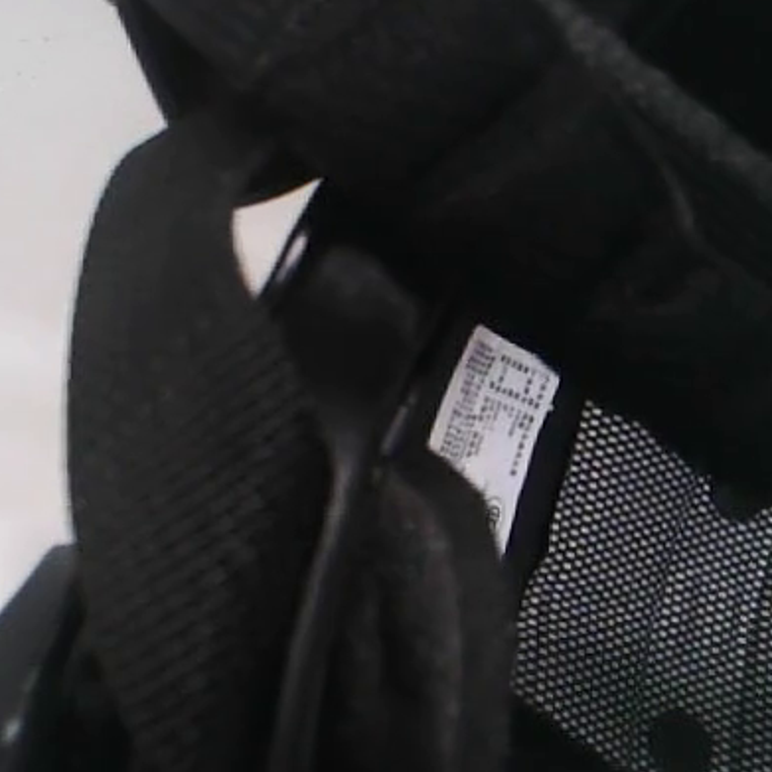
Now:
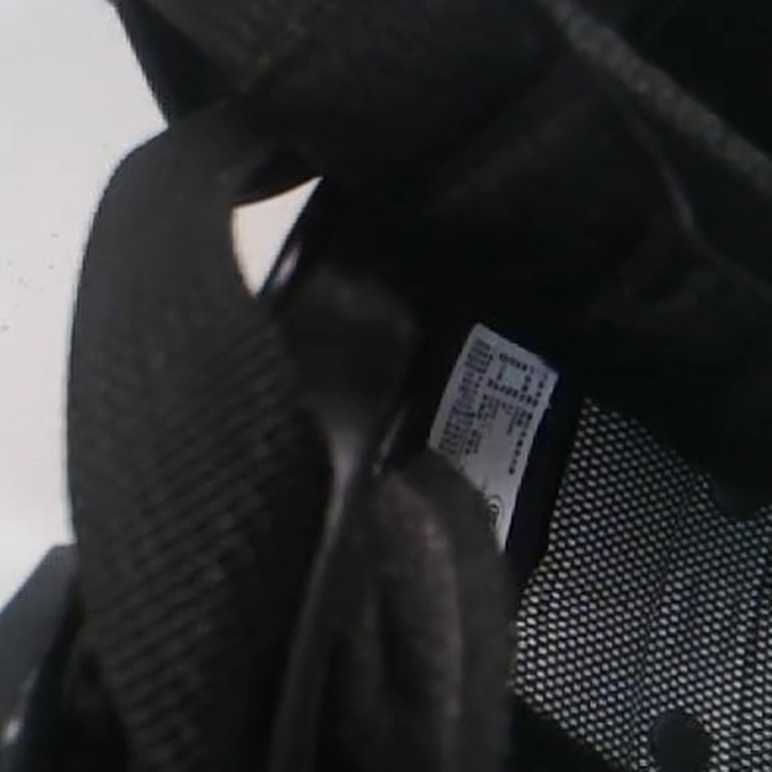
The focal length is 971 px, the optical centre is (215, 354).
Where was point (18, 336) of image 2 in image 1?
out of view
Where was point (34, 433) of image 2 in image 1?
[2, 253]
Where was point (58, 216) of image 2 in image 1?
[18, 30]
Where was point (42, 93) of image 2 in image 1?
out of view
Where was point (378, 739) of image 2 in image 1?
on the gripper
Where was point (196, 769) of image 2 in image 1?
on the gripper
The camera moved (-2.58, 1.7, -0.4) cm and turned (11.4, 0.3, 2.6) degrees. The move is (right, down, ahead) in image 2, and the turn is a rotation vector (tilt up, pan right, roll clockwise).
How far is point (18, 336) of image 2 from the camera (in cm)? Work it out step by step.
In image 1: out of view, so can't triangulate
Depth ≈ 62.3 cm
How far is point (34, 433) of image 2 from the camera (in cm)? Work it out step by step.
In image 1: (2, 253)
Lens distortion: small
Without the rotation = (2, 253) rotated by (-11.4, -0.3, -2.6) degrees = (-3, 457)
Disparity in x = -3 − 34 = -37 px
Pixels from centre = -3 − 215 = -218 px
Depth = (focal length × move right − pixels from centre × move ahead) ÷ disparity = (971 × (-2.58) − (-218) × (-0.4)) ÷ (-37) = (-2505.18 − 87.2) ÷ (-37) = -2592.38 ÷ (-37) = 70.1 cm
